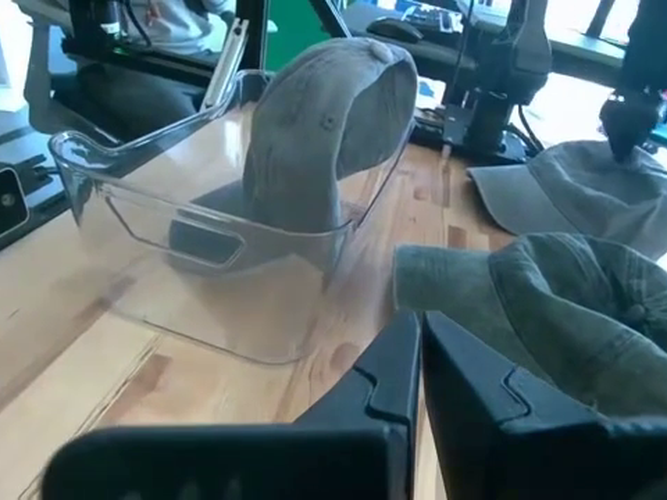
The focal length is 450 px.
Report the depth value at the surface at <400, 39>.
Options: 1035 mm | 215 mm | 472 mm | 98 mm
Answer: 1035 mm
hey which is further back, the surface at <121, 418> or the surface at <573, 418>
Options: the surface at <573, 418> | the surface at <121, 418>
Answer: the surface at <121, 418>
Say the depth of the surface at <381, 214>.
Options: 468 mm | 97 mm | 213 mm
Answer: 468 mm
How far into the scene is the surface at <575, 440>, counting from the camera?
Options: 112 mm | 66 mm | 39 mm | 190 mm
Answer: 39 mm
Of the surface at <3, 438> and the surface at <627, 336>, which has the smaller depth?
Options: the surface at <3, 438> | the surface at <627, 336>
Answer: the surface at <3, 438>
